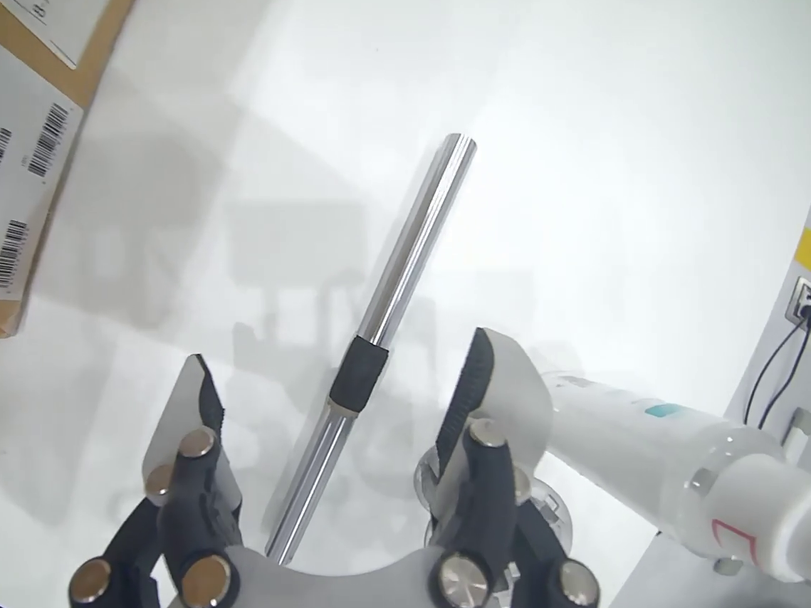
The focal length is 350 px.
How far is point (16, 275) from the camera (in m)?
0.16
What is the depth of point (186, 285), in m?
0.17
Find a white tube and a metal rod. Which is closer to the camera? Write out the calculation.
White tube: at (617, 420), depth ≈ 11.9 cm
Metal rod: at (407, 238), depth ≈ 16.5 cm
Depths: 11.9 < 16.5
Answer: white tube
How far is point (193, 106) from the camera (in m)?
0.16
